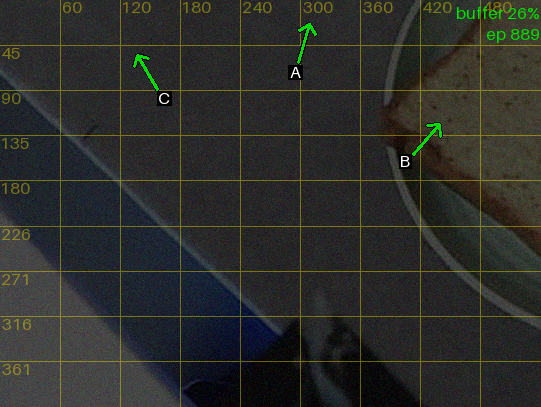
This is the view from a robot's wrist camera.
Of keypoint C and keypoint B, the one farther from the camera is keypoint C.
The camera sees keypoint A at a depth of 17 inches.
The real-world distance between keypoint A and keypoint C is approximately 3 inches.
